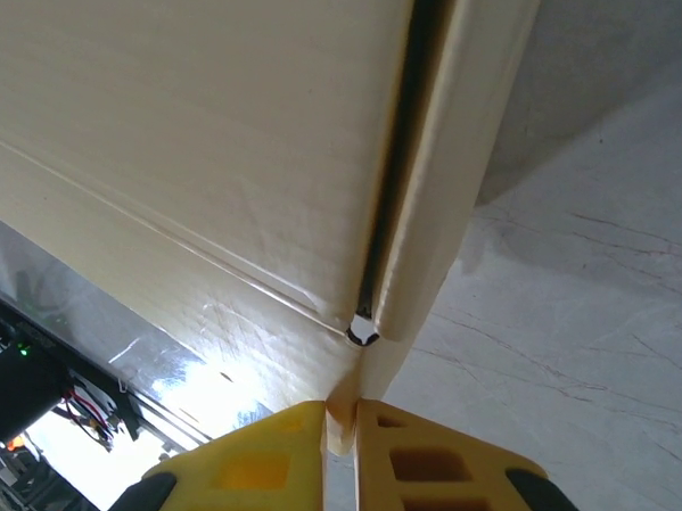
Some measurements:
closer one (the spot at <128, 448>, the spot at <670, 139>): the spot at <670, 139>
measured depth of the spot at <539, 21>: 0.077 m
the spot at <539, 21> distance from the spot at <680, 435>: 0.098 m
estimated depth of the spot at <361, 228>: 0.065 m
the spot at <618, 219> depth from viewpoint: 0.088 m
distance from camera to the spot at <652, 312>: 0.094 m
camera depth of the spot at <680, 435>: 0.106 m
